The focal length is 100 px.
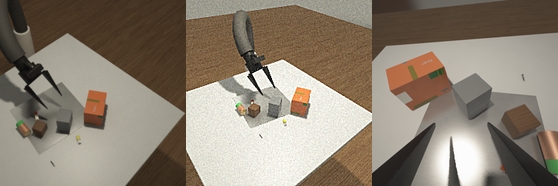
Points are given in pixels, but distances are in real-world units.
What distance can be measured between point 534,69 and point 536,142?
0.22m

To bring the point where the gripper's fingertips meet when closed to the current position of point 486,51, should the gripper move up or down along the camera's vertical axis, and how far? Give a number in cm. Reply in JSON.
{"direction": "up", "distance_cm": 21.3}

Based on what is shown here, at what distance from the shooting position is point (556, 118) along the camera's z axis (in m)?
0.22

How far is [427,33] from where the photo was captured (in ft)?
8.04

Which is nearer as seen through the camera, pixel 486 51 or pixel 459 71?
pixel 459 71

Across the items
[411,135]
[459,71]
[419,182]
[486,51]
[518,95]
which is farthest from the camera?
[486,51]

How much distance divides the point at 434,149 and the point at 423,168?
0.04m

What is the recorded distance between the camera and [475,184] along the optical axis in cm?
17.0

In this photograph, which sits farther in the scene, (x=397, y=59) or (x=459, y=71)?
(x=397, y=59)

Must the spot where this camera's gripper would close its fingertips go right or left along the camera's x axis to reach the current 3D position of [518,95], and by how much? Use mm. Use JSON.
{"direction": "right", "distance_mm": 142}

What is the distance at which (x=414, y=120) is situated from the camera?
25.1cm

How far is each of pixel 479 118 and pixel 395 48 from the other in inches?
20.16

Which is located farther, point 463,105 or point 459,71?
point 459,71

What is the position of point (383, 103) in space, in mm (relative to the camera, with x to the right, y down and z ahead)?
(-232, 31, 290)

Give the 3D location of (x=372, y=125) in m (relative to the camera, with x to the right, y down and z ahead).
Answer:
(-0.231, 0.080, 0.254)

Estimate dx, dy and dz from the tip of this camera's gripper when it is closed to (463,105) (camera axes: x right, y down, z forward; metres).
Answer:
(0.002, -0.024, 0.044)

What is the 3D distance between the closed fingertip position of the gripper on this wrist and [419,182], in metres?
0.13

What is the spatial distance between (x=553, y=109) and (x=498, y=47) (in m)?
0.29

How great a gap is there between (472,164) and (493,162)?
0.04 metres

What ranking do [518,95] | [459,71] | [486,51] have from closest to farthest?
[518,95] → [459,71] → [486,51]

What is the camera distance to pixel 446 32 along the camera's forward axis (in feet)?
7.85

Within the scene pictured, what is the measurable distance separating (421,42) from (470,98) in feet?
8.18

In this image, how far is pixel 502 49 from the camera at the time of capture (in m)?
0.40

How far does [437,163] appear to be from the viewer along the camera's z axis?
19.2 centimetres

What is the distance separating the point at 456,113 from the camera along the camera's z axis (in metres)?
0.25

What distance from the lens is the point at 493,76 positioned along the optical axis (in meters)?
0.32

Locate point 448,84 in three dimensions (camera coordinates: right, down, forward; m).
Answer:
(-0.044, -0.022, 0.274)
